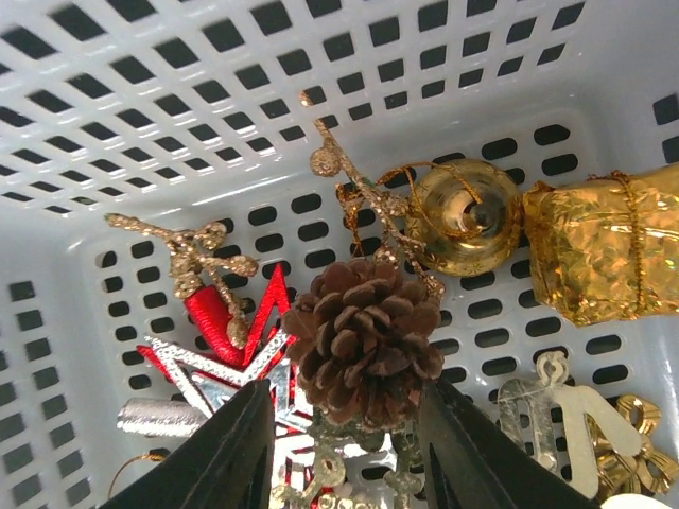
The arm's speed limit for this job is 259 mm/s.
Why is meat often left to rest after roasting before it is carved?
Resting helps the meat keep more of its juices when it is cut.
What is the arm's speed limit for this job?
The arm's speed limit is 259 mm/s.
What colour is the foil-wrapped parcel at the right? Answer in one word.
Gold
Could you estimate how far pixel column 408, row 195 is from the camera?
~5.2 inches
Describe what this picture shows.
Two dark gripper fingers are around a pine cone in a plastic basket that also holds shiny festive decorations.
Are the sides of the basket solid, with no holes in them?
No, they have many holes.
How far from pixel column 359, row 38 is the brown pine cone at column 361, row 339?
~2.7 inches
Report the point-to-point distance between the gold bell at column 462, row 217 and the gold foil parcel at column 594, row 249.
~1.2 inches
